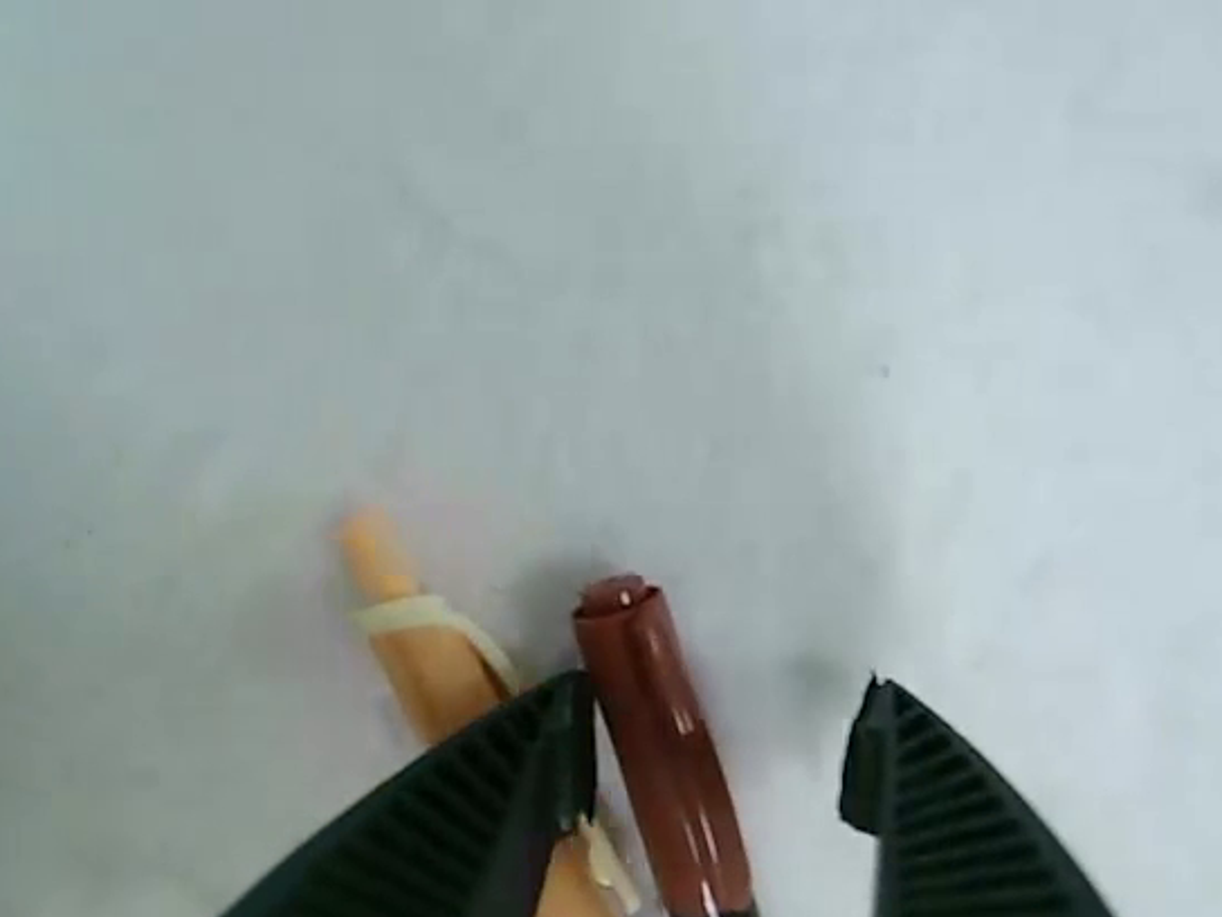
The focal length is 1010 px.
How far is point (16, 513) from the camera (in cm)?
13.2
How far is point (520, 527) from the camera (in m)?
0.139
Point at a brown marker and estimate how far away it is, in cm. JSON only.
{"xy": [661, 742], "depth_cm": 13.0}
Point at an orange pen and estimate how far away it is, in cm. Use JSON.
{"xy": [414, 630], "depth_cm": 13.5}
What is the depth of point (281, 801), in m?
0.144
